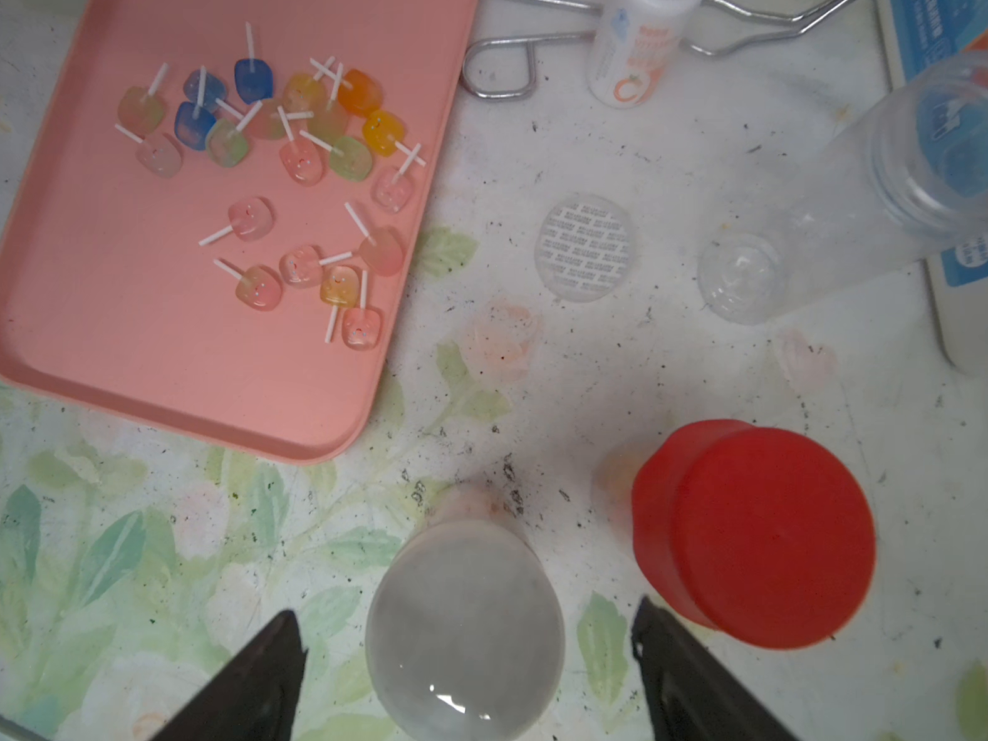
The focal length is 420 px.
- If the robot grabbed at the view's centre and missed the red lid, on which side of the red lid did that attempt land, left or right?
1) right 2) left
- 2)
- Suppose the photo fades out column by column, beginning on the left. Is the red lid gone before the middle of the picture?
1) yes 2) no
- 2)
